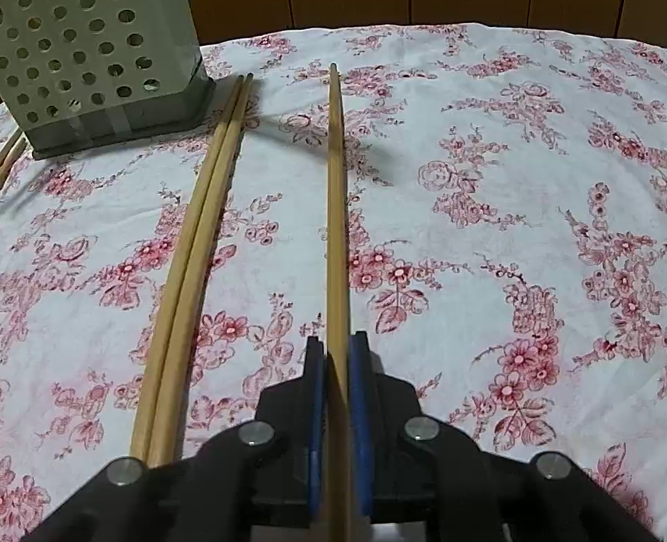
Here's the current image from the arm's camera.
1. How much distance separates the camera from the surface at [473, 336]?
(a) 133 mm (b) 894 mm (c) 251 mm (d) 474 mm
a
2. The surface at [421, 395] is how far from the camera?
(a) 228 mm (b) 424 mm (c) 123 mm
c
3. How far back from the lens is the surface at [106, 480]?
(a) 113 mm (b) 63 mm
b
4. Is the surface at [427, 139] further back in the scene than the surface at [527, 11]?
(a) Yes (b) No
b
